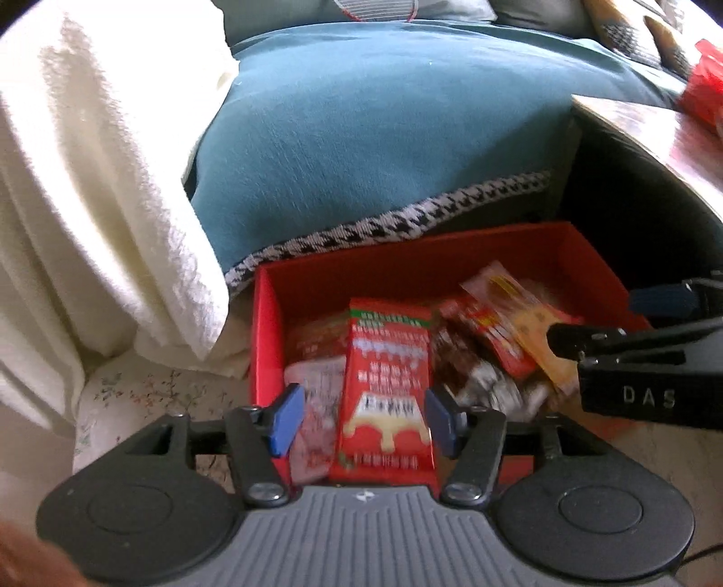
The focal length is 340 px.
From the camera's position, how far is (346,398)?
194 millimetres

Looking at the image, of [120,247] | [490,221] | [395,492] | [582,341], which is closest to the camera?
[395,492]

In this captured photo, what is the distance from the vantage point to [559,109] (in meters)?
0.237

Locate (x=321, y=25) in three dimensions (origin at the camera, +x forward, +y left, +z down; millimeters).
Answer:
(443, 74, -524)

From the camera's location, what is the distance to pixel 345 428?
7.19 inches

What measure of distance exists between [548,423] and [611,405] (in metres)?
0.027

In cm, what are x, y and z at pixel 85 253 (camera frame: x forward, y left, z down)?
(14.3, 16.1, -3.4)

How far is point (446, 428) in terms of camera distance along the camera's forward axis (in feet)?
0.336

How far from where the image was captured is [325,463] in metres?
0.188

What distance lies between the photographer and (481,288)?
0.260m

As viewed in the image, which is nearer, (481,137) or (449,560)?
(449,560)

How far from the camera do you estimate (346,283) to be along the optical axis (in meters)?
0.267

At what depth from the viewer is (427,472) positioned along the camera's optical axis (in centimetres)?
17.1

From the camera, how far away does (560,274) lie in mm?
284

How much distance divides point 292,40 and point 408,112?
368 millimetres

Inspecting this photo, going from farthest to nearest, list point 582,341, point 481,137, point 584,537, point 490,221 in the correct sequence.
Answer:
point 490,221 > point 481,137 > point 582,341 > point 584,537

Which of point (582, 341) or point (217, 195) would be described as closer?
point (582, 341)

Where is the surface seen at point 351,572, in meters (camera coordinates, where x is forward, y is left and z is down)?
(0.040, 0.002, 0.040)

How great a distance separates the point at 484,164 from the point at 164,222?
24.1cm

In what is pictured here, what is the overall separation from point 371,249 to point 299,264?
5.5cm

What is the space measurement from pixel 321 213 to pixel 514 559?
21.8cm

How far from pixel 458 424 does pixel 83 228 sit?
0.695 ft

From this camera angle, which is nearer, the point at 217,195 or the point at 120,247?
the point at 120,247
